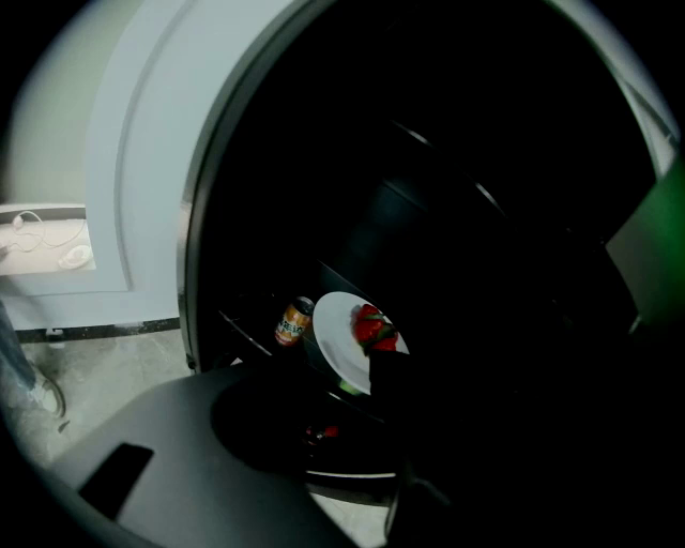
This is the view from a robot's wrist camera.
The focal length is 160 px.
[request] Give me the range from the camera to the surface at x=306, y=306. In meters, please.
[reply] Roughly 0.350 meters from the viewpoint.
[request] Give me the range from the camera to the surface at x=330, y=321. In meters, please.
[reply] Roughly 0.178 meters from the viewpoint.
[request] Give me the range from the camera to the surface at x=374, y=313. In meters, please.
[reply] Roughly 0.205 meters from the viewpoint.
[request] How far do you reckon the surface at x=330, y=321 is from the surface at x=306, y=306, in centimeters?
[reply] Close to 18.5 centimeters.
